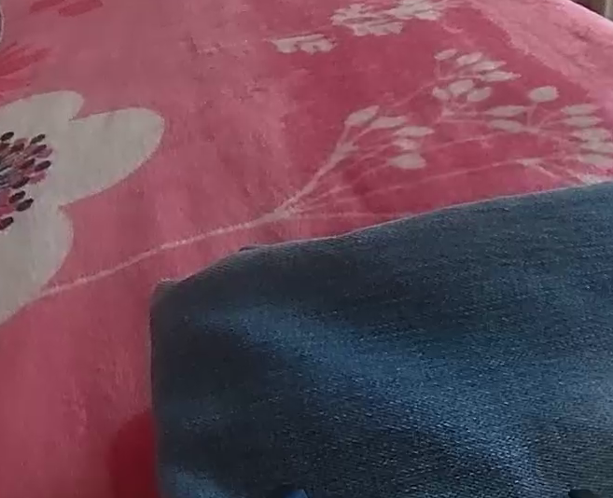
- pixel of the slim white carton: no slim white carton in view
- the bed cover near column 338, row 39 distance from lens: 0.456 m
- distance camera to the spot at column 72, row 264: 0.305 m
